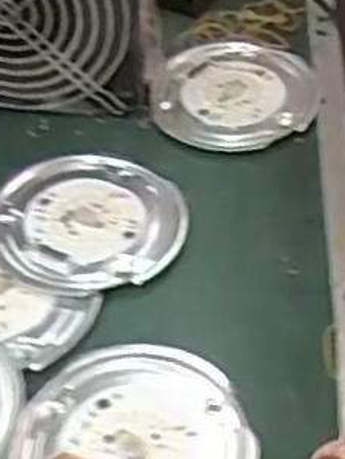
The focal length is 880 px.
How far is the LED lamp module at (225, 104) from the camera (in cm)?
55.4
